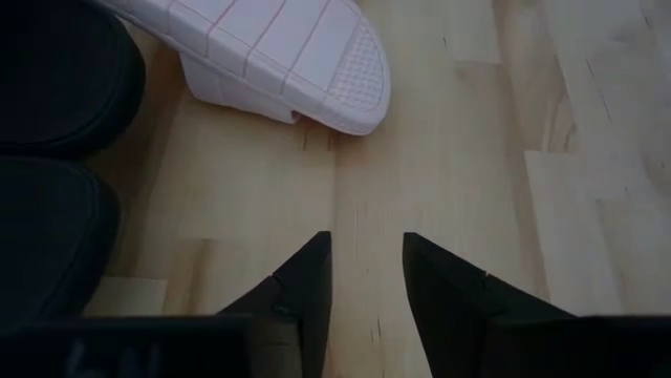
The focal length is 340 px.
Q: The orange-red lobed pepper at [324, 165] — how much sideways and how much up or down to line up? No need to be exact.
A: I can't answer that: there isn't an orange-red lobed pepper in the photo.
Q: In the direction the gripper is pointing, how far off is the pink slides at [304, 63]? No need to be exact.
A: I'd say 102 mm.
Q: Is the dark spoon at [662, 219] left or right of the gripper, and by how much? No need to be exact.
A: This image doesn't seem to have a dark spoon in it.
